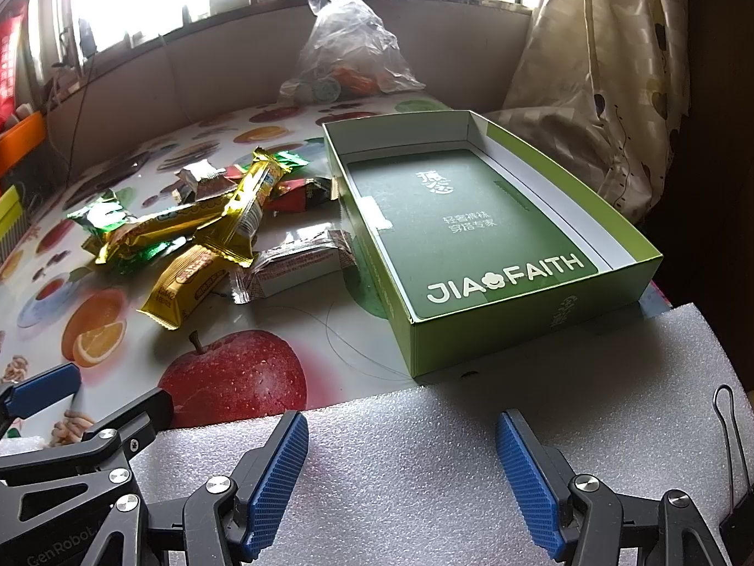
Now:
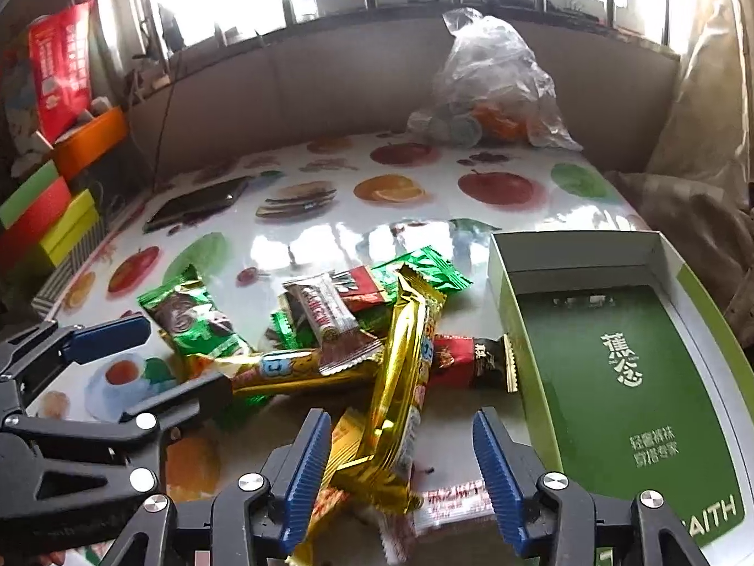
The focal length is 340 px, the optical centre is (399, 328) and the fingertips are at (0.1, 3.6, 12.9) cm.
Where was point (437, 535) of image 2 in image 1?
[273, 275]
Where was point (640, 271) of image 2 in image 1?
[459, 142]
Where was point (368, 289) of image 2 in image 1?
[235, 173]
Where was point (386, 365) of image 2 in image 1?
[238, 188]
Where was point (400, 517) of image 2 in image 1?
[246, 271]
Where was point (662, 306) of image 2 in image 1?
[478, 158]
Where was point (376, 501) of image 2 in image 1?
[227, 256]
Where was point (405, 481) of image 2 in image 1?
[246, 239]
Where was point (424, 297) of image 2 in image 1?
[270, 160]
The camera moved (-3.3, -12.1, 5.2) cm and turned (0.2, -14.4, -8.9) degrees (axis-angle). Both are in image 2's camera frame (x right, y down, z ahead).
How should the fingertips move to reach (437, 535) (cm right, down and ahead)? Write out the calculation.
In image 1: (273, 275)
Lens distortion: too large to triangulate
Depth ≈ 12.5 cm
Right of the camera ≈ 1.6 cm
Down from the camera ≈ 8.8 cm
From the fingertips = (right, down, depth) − fingertips = (1.6, 8.8, 12.5) − (0.1, 3.6, 12.9) = (1.5, 5.2, -0.4) cm
Between the fingers? no
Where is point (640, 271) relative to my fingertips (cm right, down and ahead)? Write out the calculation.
In image 1: (459, 142)
Lens distortion: too large to triangulate
Depth ≈ 21.7 cm
Right of the camera ≈ 19.1 cm
Down from the camera ≈ -4.5 cm
From the fingertips = (right, down, depth) − fingertips = (19.1, -4.5, 21.7) − (0.1, 3.6, 12.9) = (19.0, -8.1, 8.8) cm
Between the fingers? no
